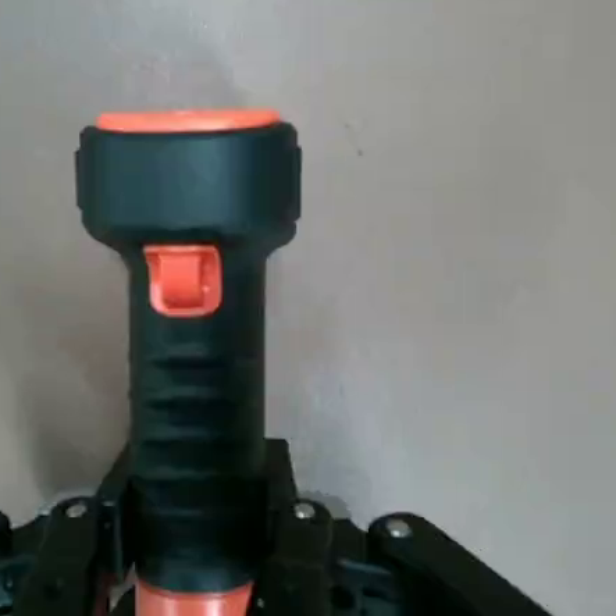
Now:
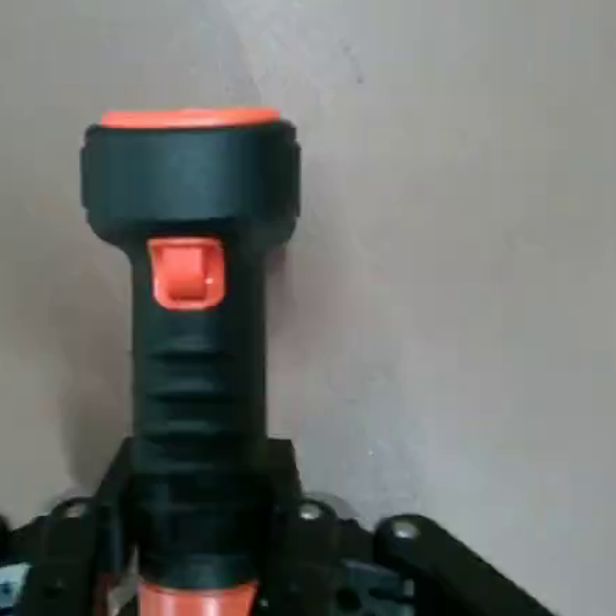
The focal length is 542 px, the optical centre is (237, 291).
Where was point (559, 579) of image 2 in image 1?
[557, 571]
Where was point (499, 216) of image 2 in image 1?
[489, 268]
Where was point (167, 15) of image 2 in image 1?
[173, 108]
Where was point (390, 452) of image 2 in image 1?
[406, 483]
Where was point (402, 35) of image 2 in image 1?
[394, 113]
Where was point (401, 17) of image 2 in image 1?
[392, 96]
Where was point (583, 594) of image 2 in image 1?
[577, 581]
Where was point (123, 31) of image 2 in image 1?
hidden
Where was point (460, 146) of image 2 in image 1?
[452, 209]
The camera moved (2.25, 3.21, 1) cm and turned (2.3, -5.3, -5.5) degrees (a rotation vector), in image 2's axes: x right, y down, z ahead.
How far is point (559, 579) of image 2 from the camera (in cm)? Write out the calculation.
In image 1: (557, 571)
Lens distortion: small
Corrected for the turn = (557, 571) rotated by (-2.3, 5.3, 5.5) degrees = (605, 652)
Shift in y = 652 − 579 = 73 px
Pixels from centre = 652 − 291 = 361 px
Depth = (focal length × move down − pixels from centre × move ahead) / shift = (542 × 3.21 − 361 × 1) / 73 = (1739.82 − 361) / 73 = 1378.82 / 73 = 18.9 cm
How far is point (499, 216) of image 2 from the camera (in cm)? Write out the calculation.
In image 1: (489, 268)
Lens distortion: small
Corrected for the turn = (489, 268) rotated by (-2.3, 5.3, 5.5) degrees = (553, 317)
Shift in y = 317 − 216 = 101 px
Pixels from centre = 317 − 291 = 26 px
Depth = (focal length × move down − pixels from centre × move ahead) / shift = (542 × 3.21 − 26 × 1) / 101 = (1739.82 − 26) / 101 = 1713.82 / 101 = 17.0 cm
